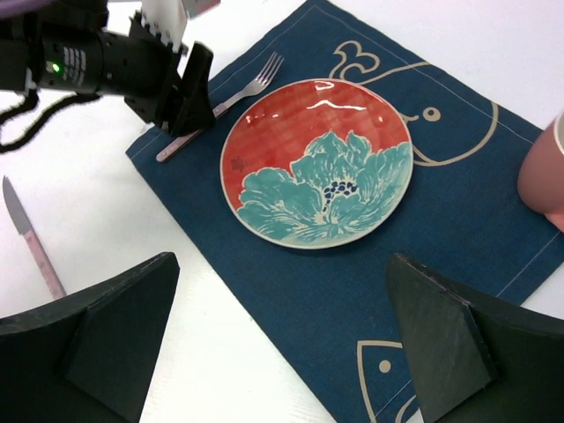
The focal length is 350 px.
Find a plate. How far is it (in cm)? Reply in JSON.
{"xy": [315, 167], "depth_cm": 40.2}
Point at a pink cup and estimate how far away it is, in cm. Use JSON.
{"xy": [541, 175], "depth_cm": 30.1}
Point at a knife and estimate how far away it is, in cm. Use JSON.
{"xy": [18, 215], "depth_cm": 47.6}
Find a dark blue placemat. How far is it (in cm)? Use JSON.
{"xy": [461, 220], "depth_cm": 35.4}
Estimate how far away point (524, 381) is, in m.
0.06
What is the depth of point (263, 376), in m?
0.34
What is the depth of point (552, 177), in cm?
29.0
